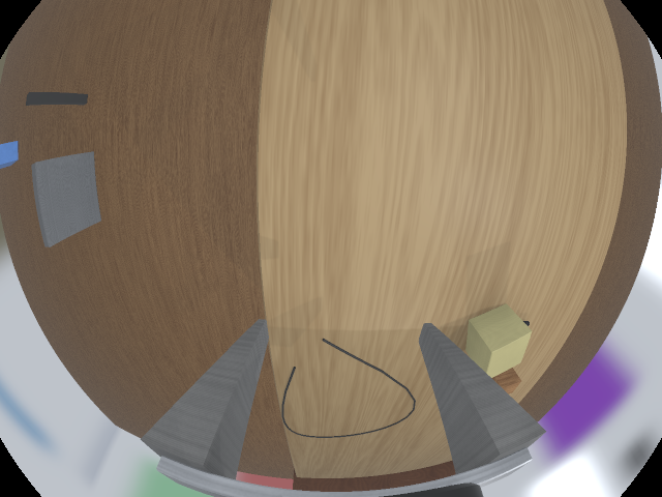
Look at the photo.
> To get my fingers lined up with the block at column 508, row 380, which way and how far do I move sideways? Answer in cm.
right by 26.3 cm
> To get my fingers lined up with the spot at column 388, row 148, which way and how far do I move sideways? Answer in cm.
right by 3.6 cm
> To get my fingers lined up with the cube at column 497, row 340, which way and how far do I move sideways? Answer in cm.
right by 16.5 cm
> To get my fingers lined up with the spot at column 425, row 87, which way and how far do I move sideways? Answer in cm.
right by 6.6 cm
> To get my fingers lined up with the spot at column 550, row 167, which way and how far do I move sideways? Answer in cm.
right by 22.9 cm
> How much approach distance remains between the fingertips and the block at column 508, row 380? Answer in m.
about 0.074 m
